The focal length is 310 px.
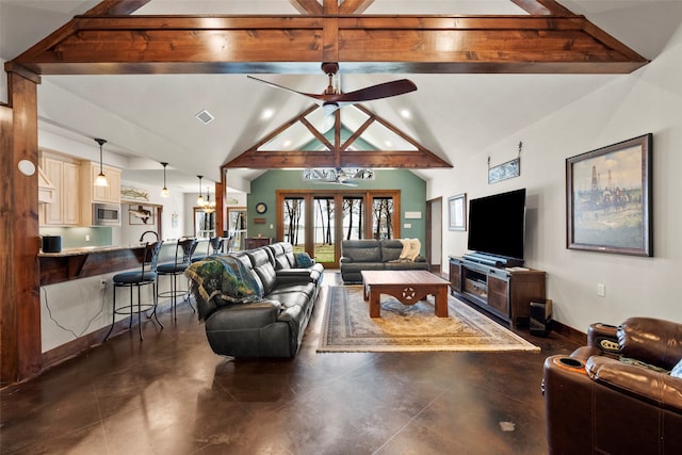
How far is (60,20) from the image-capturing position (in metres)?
2.51

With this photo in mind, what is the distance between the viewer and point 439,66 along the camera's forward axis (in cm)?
265

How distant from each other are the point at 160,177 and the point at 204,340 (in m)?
5.22

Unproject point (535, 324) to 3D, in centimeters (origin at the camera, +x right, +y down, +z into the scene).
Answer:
(222, 111, 349)

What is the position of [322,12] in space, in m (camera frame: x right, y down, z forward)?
(-0.17, -1.93, 2.75)

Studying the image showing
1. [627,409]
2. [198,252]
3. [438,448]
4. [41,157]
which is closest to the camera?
[627,409]

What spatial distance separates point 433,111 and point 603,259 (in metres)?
3.28

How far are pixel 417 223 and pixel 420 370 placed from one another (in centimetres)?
683

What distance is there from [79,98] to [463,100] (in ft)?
15.4

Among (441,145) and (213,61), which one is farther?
(441,145)

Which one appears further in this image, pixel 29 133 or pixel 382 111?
pixel 382 111

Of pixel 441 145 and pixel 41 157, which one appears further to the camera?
pixel 441 145

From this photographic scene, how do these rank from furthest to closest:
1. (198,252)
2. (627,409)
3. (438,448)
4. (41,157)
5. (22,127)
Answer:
(198,252), (41,157), (22,127), (438,448), (627,409)

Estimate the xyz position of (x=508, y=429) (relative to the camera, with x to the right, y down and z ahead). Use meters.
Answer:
(1.04, 1.25, 1.89)

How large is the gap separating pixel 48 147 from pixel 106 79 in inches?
74.0

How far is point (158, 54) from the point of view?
2.56 m

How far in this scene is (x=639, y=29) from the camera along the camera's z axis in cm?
242

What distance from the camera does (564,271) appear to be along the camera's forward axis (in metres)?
3.49

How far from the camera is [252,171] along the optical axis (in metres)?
8.38

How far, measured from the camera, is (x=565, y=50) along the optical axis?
2576mm

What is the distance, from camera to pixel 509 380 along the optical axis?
248 cm

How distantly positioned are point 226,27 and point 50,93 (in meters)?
1.87

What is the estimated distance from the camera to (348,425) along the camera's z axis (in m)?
1.93
